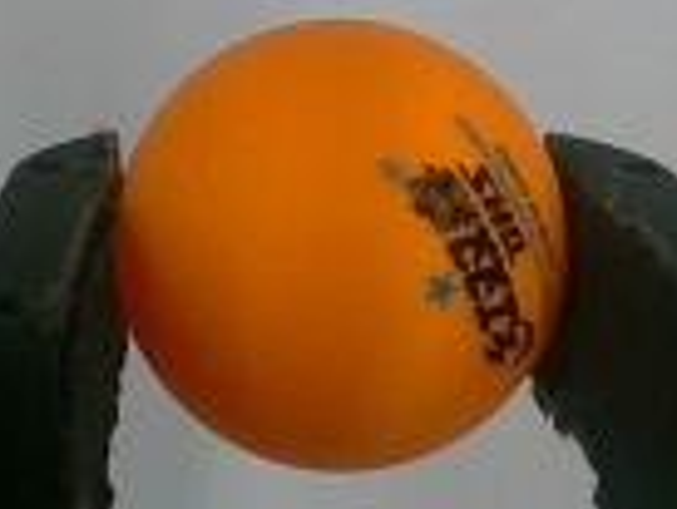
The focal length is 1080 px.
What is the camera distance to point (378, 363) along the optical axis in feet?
0.247

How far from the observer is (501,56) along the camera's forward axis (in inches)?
11.91

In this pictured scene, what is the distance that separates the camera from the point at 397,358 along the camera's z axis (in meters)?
0.075

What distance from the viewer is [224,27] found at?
0.313 metres

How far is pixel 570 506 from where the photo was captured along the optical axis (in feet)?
0.974

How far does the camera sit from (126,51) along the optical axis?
12.49 inches

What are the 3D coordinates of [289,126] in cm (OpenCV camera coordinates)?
(-0.4, -0.9, 7.6)

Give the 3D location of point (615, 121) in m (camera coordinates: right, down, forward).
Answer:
(0.075, -0.037, 0.299)

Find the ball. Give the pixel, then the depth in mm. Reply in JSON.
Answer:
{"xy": [338, 244], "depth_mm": 74}

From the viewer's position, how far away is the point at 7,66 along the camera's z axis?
0.322 m

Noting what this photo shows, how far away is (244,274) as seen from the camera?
7.6cm
